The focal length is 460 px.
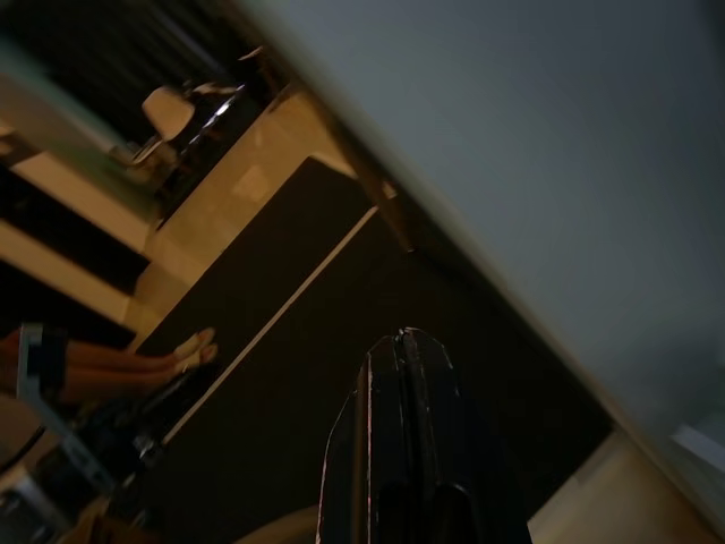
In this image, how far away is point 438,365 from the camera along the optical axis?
0.083 meters

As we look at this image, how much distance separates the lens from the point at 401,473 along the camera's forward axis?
0.216ft

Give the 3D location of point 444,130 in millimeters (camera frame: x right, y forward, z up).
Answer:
(28, 159, 46)

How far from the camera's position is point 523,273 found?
0.619 feet

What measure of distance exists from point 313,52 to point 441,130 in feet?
0.163

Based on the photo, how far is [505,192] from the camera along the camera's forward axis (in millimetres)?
170

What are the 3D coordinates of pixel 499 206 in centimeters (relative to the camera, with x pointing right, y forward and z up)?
(5.1, 17.3, 2.2)

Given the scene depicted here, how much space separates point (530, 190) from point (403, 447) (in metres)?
0.127

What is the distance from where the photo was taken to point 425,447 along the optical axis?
0.226ft

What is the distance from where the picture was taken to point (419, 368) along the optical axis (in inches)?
3.38

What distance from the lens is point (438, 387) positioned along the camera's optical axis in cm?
7.8

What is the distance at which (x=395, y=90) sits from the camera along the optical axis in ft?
0.504

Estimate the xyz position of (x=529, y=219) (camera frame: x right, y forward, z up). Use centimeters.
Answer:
(6.4, 17.5, 1.7)

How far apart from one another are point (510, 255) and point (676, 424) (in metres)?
0.148

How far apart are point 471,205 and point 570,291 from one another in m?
0.061

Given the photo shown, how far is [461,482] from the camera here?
0.063 metres
